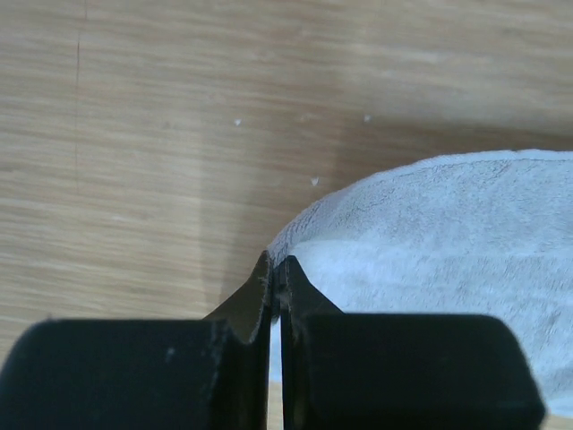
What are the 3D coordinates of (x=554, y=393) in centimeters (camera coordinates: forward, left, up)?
(27.1, -20.8, -13.8)

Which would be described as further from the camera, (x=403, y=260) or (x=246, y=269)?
(x=246, y=269)

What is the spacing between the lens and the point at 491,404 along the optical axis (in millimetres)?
29

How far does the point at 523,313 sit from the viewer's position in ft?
0.82

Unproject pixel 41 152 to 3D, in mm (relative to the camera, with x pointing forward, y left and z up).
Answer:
(241, 171, 45)

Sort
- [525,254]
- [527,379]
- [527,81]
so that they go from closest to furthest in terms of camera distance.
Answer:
[527,379] → [527,81] → [525,254]

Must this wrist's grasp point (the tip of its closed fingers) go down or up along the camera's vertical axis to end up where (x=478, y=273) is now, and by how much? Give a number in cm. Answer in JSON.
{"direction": "down", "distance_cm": 2.1}

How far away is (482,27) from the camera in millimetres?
194

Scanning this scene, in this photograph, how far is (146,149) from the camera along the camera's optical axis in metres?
0.23

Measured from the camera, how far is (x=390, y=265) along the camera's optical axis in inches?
9.42

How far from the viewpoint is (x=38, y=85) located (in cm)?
22.2

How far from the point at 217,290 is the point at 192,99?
0.476ft

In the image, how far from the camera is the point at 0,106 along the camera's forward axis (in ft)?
0.75

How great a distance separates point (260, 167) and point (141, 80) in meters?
0.09

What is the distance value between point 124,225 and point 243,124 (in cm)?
11.9

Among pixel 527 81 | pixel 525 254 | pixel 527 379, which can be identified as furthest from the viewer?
pixel 525 254

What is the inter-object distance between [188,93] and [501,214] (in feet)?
0.70

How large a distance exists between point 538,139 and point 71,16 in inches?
11.51

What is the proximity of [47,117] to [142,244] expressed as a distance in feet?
0.35

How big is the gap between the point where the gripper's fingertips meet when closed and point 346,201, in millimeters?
84

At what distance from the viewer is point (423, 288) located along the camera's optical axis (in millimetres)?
246

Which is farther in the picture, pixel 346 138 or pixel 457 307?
pixel 457 307

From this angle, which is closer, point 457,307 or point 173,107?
point 173,107

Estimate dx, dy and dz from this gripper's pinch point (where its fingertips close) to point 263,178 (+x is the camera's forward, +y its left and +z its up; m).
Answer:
(0.089, 0.013, 0.044)

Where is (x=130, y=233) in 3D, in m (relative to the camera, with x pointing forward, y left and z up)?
(0.263, 0.118, -0.012)

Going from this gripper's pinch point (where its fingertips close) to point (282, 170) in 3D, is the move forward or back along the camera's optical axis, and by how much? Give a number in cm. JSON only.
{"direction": "forward", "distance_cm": 8.6}

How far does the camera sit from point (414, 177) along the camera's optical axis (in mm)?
215
